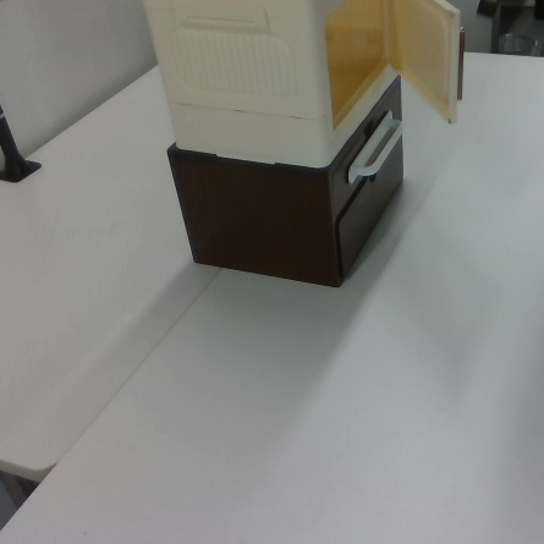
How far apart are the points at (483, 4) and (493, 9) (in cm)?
1.6
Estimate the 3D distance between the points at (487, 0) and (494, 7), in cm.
1.6
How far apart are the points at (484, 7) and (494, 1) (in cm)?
1.5
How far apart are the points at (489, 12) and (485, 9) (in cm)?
0.6
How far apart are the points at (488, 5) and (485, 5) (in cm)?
0.3
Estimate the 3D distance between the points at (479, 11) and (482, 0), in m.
0.013
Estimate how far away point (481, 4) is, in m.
0.903
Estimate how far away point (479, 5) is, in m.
0.905
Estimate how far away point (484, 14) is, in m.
0.911
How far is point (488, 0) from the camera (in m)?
0.890
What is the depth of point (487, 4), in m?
0.894
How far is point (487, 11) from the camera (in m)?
0.901
